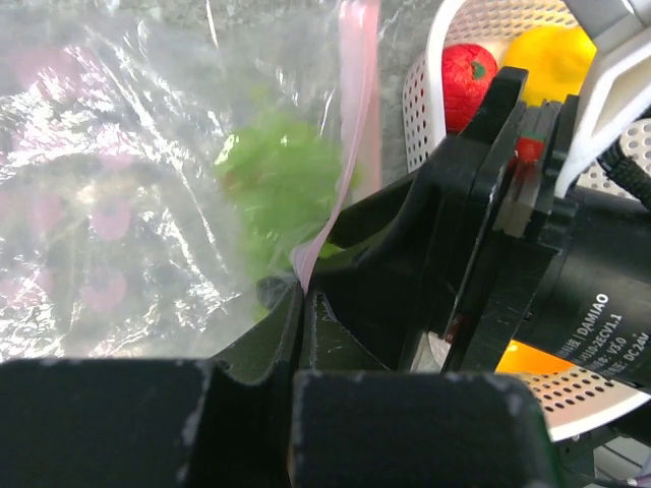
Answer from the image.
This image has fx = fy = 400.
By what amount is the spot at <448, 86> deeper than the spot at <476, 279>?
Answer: 174 millimetres
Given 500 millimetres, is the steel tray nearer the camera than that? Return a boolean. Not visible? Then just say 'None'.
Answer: None
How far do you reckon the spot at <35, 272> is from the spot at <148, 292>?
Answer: 74 millimetres
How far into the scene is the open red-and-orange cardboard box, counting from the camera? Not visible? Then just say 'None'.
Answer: None
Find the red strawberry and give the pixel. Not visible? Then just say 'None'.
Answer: <467, 80>
